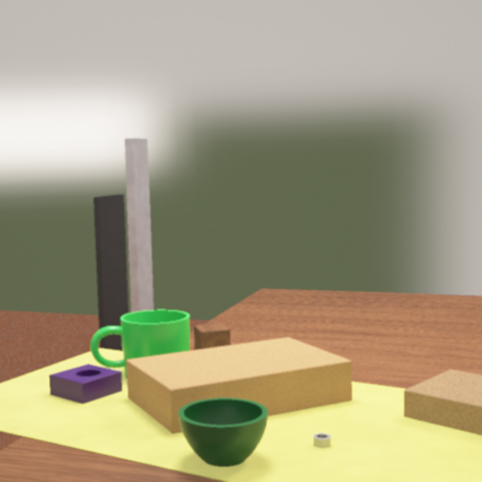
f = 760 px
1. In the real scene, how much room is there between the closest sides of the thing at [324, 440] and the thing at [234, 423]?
about 5.3 cm
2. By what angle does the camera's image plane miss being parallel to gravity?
about 6°
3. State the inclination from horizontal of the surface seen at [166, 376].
about 0°
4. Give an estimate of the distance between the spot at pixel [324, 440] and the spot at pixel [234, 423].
about 8.4 cm
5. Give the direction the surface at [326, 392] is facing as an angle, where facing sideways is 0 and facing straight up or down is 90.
about 0°
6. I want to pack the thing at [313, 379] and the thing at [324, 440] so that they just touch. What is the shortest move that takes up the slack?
about 8.5 cm
